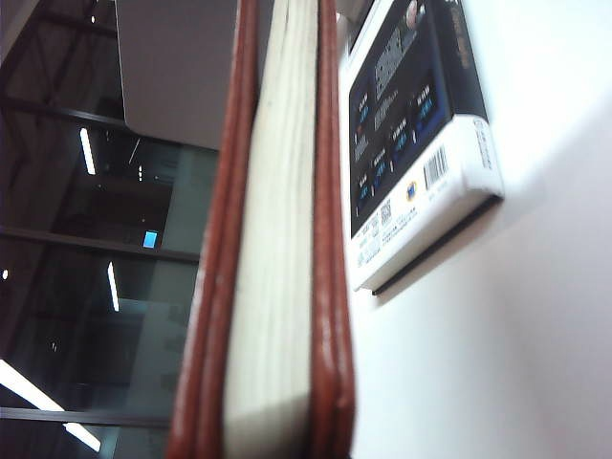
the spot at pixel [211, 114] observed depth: 88.0cm
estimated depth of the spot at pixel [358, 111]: 45.2cm
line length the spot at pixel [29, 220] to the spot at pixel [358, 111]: 347.1cm
